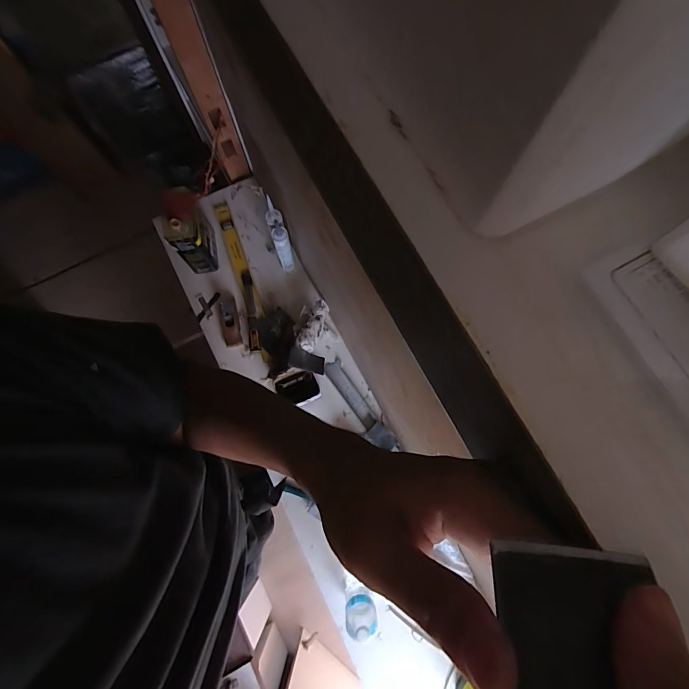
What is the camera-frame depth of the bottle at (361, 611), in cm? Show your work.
Edges: (354, 577), (355, 640)
True size across the view ≈ 16.0 cm
Size in the image = sqrt((355 - 354)^2 + (640 - 577)^2) = 63 px
Focal length ≈ 370 px
Depth = focal length * true size / size in the image = 370 * 16.0 / 63 = 94.0 cm
